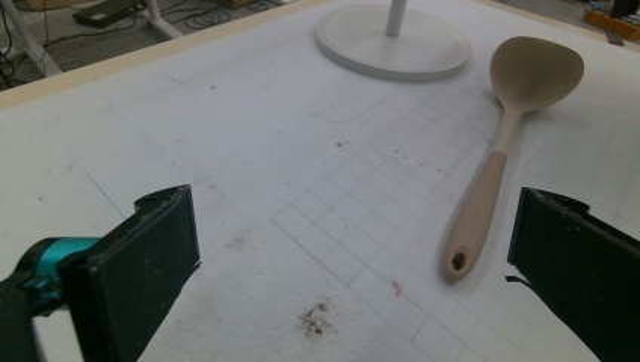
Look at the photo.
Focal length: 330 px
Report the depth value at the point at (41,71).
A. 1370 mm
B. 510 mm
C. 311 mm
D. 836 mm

A. 1370 mm

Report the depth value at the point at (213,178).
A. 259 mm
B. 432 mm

A. 259 mm

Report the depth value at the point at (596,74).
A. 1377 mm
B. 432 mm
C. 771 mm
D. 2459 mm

B. 432 mm

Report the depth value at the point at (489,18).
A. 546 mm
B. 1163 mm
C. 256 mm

A. 546 mm

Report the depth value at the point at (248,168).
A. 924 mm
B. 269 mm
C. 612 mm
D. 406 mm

B. 269 mm

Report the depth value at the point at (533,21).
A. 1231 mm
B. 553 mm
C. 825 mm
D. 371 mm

B. 553 mm

